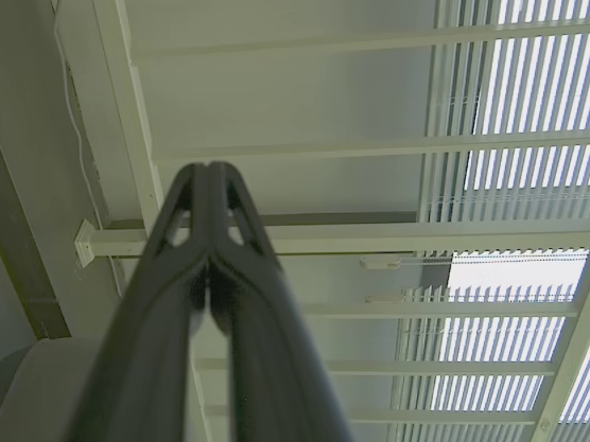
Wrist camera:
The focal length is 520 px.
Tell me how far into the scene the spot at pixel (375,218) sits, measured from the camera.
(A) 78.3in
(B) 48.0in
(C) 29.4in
(B)
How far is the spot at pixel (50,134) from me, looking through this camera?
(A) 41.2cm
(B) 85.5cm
(B)
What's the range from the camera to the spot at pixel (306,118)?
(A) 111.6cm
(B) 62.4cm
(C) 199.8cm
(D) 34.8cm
(A)
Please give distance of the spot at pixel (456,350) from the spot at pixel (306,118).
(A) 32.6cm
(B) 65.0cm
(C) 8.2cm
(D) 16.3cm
(B)
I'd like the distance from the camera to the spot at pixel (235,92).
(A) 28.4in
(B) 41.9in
(B)
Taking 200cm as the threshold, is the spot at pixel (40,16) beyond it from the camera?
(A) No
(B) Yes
(A)
